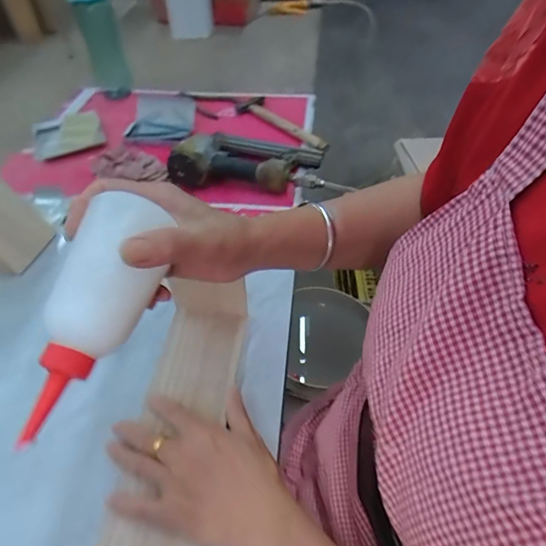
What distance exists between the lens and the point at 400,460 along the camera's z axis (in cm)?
22.3

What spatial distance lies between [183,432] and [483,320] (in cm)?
27.1

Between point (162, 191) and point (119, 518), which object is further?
point (119, 518)

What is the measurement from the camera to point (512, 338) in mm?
197

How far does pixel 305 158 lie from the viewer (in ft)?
2.334

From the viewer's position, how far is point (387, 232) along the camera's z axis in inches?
14.74

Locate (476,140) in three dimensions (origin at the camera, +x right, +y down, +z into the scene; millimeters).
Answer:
(139, -90, 282)

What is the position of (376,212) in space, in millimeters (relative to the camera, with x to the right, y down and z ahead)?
(94, -56, 376)

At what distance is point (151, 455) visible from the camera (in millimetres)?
357

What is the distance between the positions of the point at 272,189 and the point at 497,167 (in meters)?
0.456

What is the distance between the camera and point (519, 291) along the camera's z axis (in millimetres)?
195

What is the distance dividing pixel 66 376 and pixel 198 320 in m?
0.254

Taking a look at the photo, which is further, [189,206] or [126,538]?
[126,538]

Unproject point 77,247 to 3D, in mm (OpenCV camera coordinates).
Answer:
(-122, -16, 256)

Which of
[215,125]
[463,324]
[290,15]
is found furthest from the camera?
[290,15]

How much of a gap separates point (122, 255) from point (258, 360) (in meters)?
0.257

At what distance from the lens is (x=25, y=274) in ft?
1.764

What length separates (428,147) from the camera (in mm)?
870

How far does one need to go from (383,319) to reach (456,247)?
6.6 centimetres

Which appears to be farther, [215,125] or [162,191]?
[215,125]

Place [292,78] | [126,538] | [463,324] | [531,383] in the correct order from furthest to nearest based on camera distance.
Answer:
[292,78] > [126,538] > [463,324] > [531,383]

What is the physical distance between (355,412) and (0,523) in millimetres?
330

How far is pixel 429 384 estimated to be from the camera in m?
0.220
